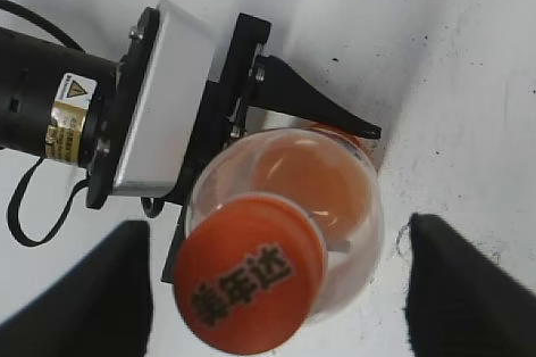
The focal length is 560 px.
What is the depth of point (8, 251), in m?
0.381
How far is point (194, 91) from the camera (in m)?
0.209
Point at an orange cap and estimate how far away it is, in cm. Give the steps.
Position in the image: (251, 264)
Edge pixels: (194, 331), (307, 218)
Apparent size = sqrt((307 - 194)^2 + (331 - 218)^2) = 160 px
Physical size: about 3.3 cm
Depth = focal length * physical size / apparent size = 560 * 3.3 / 160 = 11.6 cm
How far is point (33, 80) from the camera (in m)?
0.255
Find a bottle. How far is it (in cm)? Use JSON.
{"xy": [281, 247], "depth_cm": 11.5}
